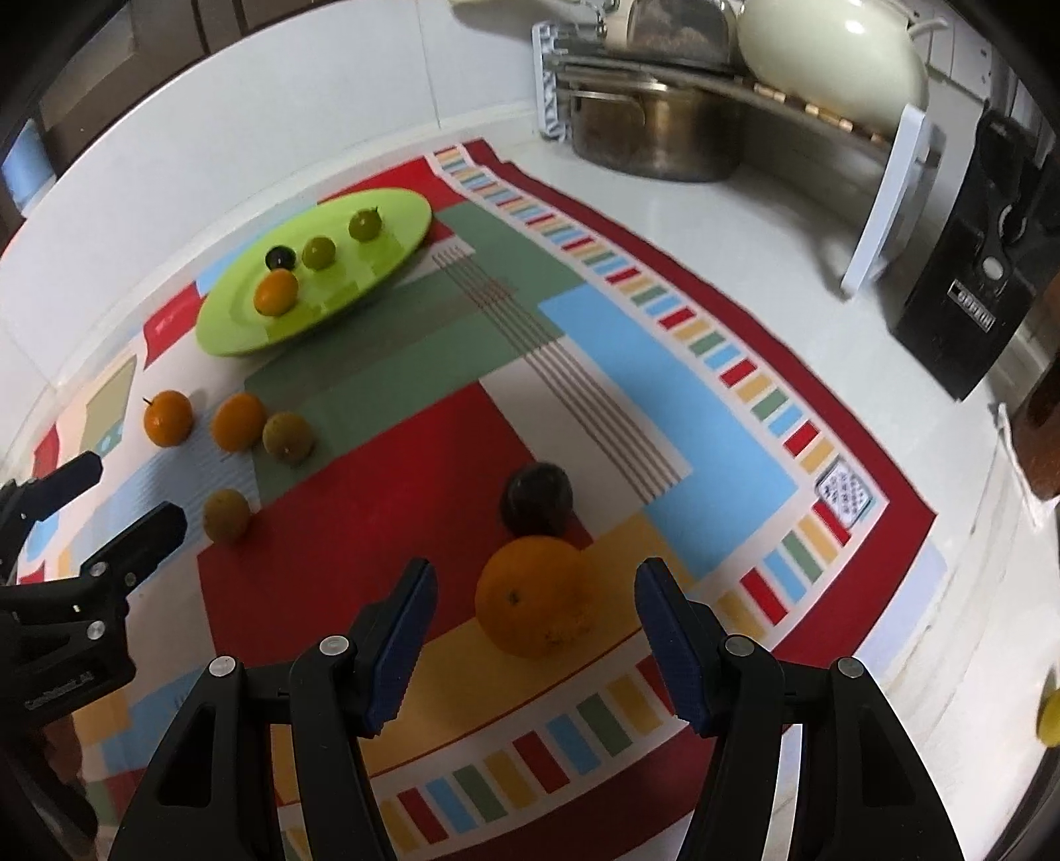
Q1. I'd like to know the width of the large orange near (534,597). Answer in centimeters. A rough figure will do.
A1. About 4 centimeters.

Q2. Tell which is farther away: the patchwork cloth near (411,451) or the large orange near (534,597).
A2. The patchwork cloth.

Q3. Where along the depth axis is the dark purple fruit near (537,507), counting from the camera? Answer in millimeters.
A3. About 142 millimeters.

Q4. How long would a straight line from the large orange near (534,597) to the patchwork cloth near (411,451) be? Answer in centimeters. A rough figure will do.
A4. About 10 centimeters.

